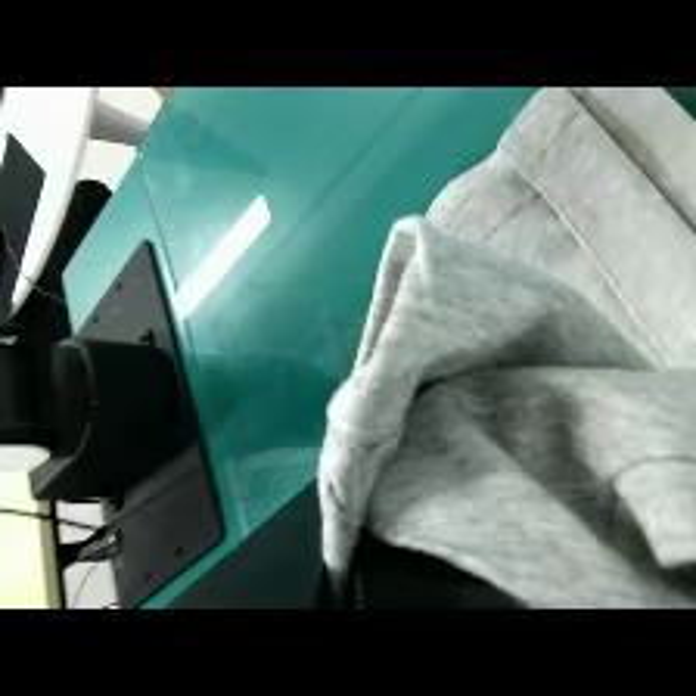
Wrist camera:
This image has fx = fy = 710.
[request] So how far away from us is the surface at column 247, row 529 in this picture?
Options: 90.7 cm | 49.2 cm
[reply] 49.2 cm
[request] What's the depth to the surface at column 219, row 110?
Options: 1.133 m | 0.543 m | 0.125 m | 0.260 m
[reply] 0.543 m
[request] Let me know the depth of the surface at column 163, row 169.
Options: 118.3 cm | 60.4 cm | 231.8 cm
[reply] 60.4 cm
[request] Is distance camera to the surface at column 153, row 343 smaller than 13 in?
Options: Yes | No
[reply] No
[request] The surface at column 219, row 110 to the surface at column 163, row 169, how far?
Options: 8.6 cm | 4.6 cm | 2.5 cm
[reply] 8.6 cm
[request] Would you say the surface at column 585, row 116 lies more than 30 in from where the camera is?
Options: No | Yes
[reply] No
